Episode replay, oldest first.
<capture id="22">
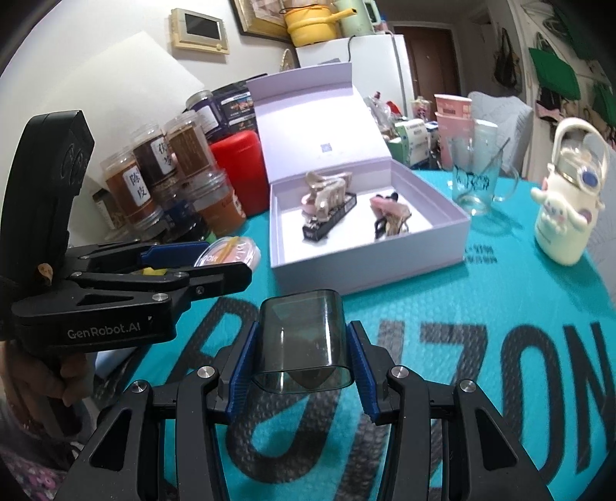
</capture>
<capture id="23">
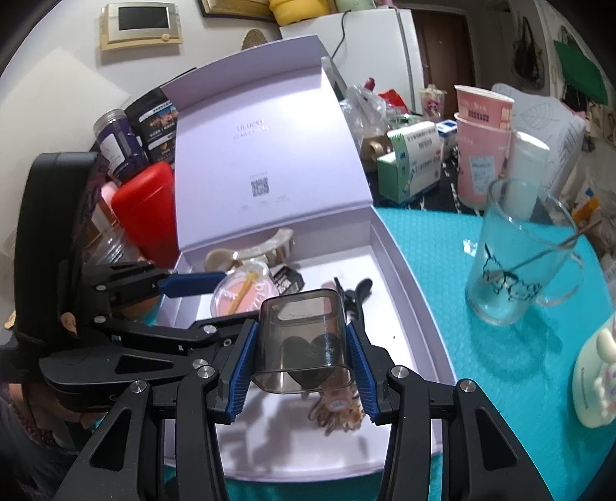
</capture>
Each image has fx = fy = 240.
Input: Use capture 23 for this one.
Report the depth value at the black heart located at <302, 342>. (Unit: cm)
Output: 9.8 cm
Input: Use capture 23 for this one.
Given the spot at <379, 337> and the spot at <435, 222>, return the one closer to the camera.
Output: the spot at <379, 337>
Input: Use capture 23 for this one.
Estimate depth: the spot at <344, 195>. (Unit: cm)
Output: 23.1 cm
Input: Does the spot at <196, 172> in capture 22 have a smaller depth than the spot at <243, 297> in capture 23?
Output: no
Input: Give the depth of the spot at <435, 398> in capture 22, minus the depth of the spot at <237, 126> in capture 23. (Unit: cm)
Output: -18.8 cm
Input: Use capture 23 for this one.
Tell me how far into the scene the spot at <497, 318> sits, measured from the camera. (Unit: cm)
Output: 15.3 cm
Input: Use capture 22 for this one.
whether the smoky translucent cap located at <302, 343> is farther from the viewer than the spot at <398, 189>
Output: no
